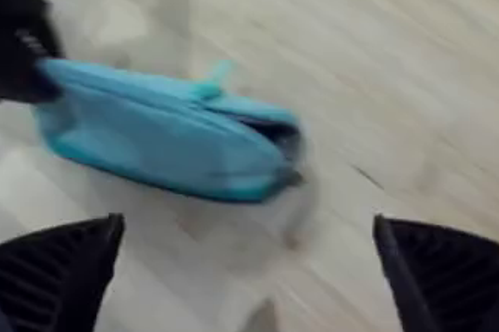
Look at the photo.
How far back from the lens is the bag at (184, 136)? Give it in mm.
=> 425 millimeters
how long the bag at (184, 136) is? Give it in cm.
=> 23.2 centimeters
